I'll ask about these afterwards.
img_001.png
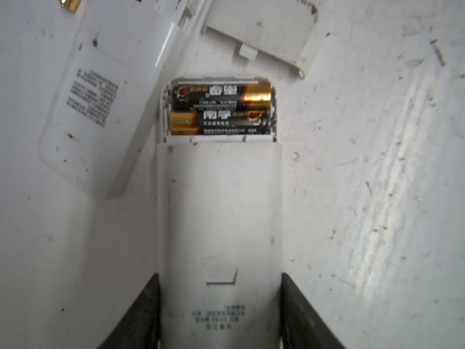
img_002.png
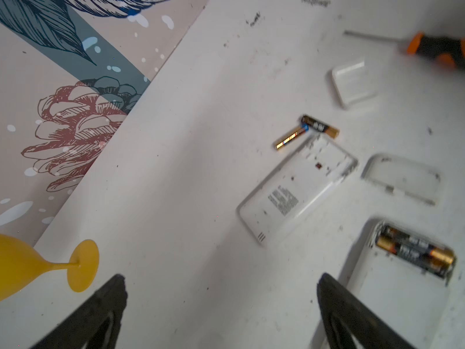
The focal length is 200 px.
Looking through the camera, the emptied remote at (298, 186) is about 210 mm away.
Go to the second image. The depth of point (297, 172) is 214 mm.
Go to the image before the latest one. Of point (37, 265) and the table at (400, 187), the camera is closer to the table at (400, 187).
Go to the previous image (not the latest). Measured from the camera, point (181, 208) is 81 mm away.
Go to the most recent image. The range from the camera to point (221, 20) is 366 mm.
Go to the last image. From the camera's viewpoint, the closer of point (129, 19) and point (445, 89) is point (445, 89).
